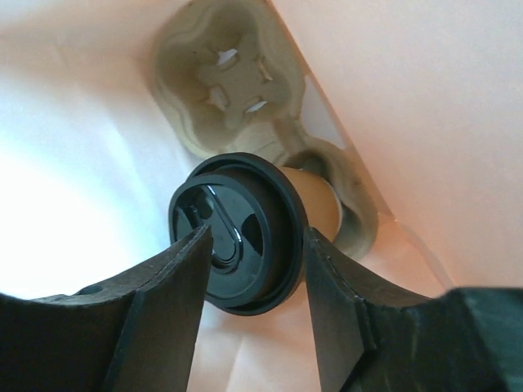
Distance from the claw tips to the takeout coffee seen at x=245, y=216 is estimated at 3.4 cm.
